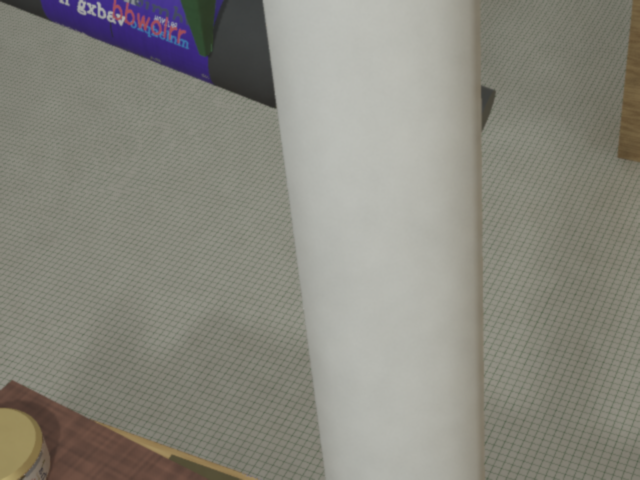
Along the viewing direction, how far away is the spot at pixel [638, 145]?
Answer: roughly 99.3 inches
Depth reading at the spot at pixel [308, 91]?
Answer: roughly 12.4 inches
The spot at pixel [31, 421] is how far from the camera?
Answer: roughly 34.8 inches
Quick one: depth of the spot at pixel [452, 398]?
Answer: roughly 15.1 inches
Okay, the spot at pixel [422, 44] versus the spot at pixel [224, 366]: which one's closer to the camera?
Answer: the spot at pixel [422, 44]
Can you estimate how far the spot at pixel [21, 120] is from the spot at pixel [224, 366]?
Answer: roughly 42.1 inches
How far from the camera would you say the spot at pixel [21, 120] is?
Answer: roughly 114.0 inches
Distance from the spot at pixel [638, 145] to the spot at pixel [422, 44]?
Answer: roughly 91.5 inches
